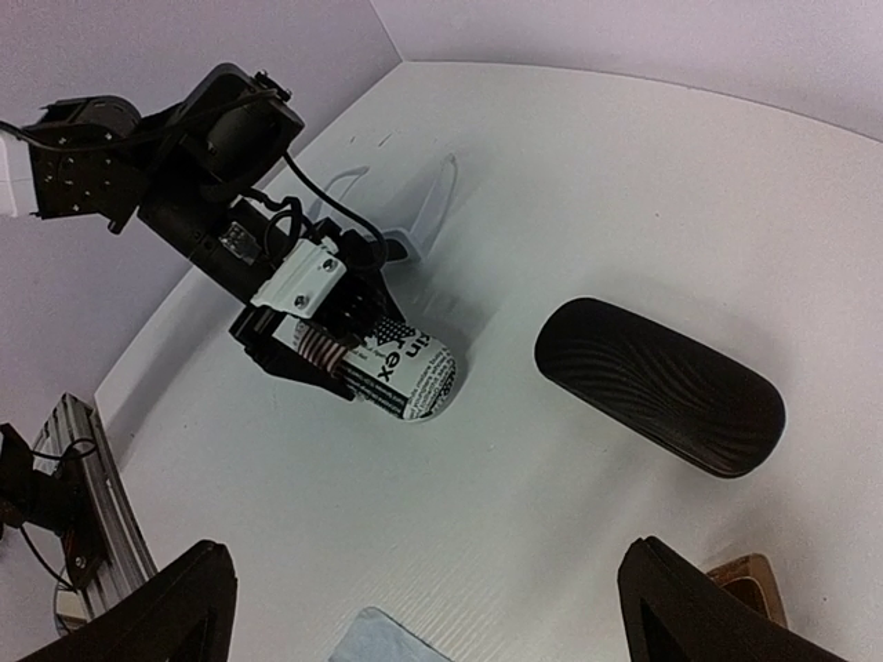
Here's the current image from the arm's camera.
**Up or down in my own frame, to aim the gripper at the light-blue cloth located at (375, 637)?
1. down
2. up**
1

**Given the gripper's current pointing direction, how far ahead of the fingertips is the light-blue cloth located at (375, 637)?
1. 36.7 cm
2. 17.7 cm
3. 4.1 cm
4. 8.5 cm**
4

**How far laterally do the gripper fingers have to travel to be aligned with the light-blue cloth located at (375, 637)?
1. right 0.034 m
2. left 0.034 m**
2

